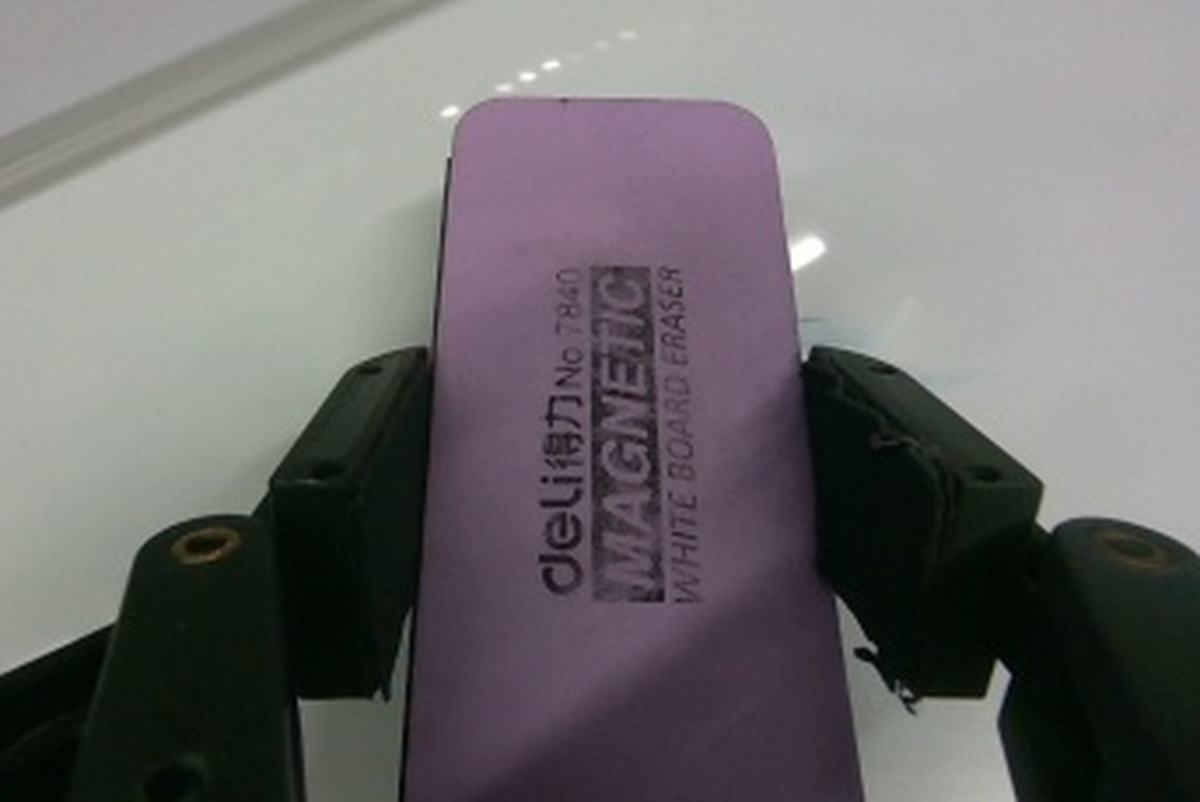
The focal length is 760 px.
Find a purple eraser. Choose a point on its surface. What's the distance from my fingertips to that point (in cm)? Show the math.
Where the fingertips would meet: pixel (610, 432), depth ≈ 11.4 cm
Purple eraser: pixel (631, 667), depth ≈ 7.9 cm
Forward = object depth − fingertip depth = 7.9 − 11.4 = -3.5 cm
Right of the fingertips ≈ -0.1 cm
Down from the fingertips ≈ 2.2 cm
Straight-line distance = √(forward² + right² + down²) = √((-3.5)² + (-0.1)² + 2.2²) = 4.1 cm
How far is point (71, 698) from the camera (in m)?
0.063
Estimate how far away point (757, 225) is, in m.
0.102
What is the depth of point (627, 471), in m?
0.088
